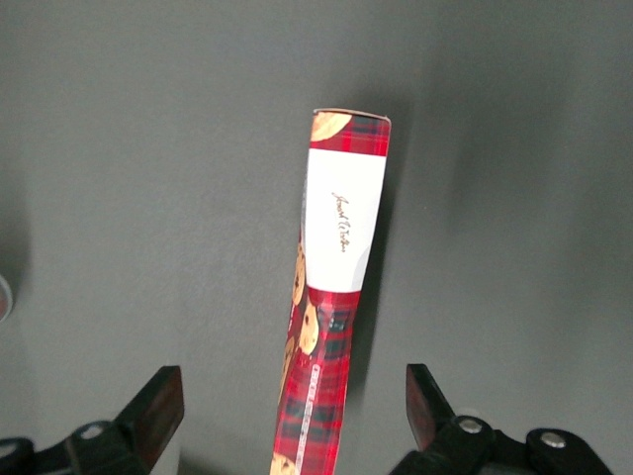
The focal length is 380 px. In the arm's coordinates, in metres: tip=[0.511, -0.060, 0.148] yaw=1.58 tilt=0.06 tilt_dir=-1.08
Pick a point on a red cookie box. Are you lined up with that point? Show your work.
Red cookie box: pixel (336, 296)
Spot straight below the gripper: (301, 321)
Offset right in the picture ≈ 0.019 m
Offset up in the picture ≈ 0.016 m
Picture right, in the arm's axes = (cos(yaw), sin(yaw)) = (cos(1.58), sin(1.58)) = (-0.009, 1.000)
Picture up, in the arm's axes = (-sin(yaw), cos(yaw)) = (-1.000, -0.009)
Move = offset right × picture right + offset up × picture up = 0.019 × (-0.009, 1.000) + 0.016 × (-1.000, -0.009) = (-0.016, 0.019) m
New position = tip + move = (0.511, -0.060) + (-0.016, 0.019) = (0.495, -0.041) m
Distance to move = √((-0.016)² + 0.019²) = 0.025 m
Lined up (within 0.02 m)? 0.025 ≥ 0.02, so no
